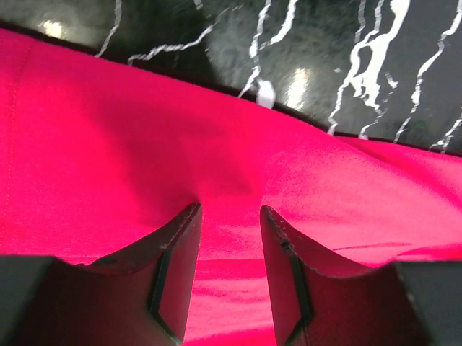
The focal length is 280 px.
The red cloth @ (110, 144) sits seven centimetres from the gripper's fingertips.
